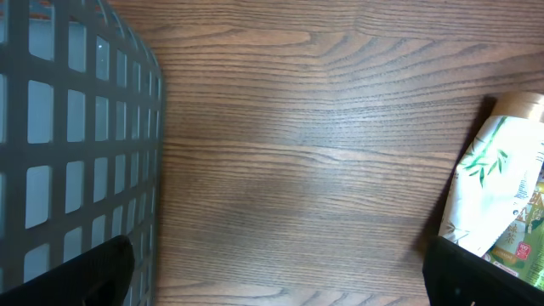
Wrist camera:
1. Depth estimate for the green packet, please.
269 millimetres
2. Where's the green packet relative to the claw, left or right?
right
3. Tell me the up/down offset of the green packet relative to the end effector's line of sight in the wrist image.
down: 132 millimetres
